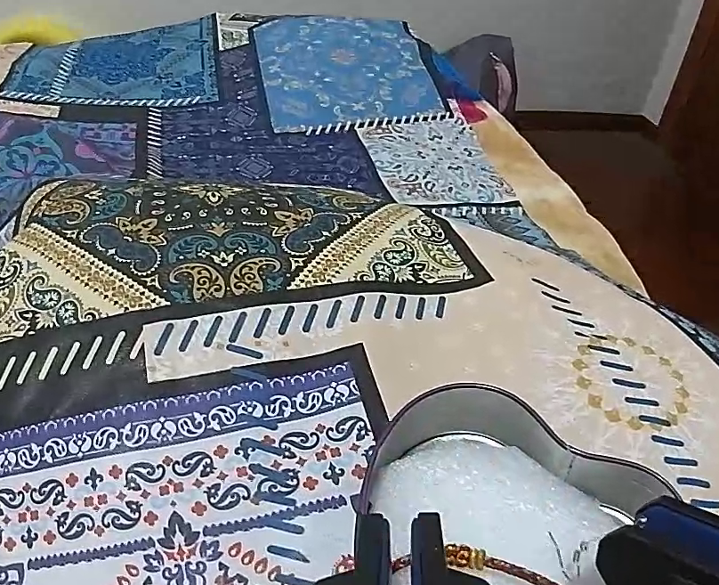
**Question:** Compare the depth of the point at column 201, row 293 and the point at column 678, row 453; which is closer to the camera?
**Answer:** the point at column 678, row 453

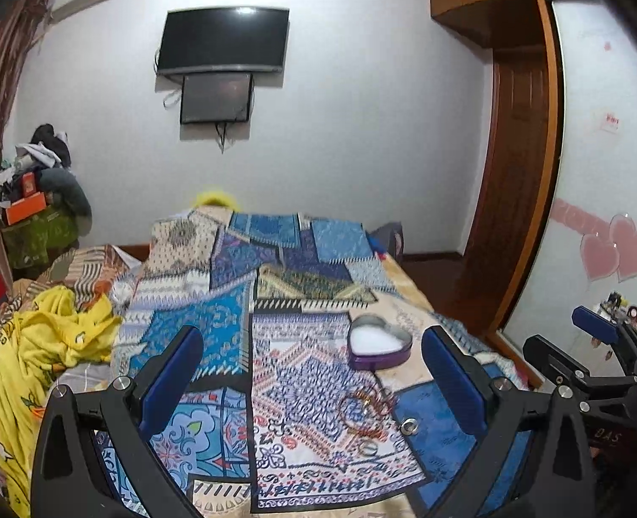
**Question:** Compare the depth of the point at column 319, row 159 and the point at column 188, row 282; which is closer to the camera?
**Answer:** the point at column 188, row 282

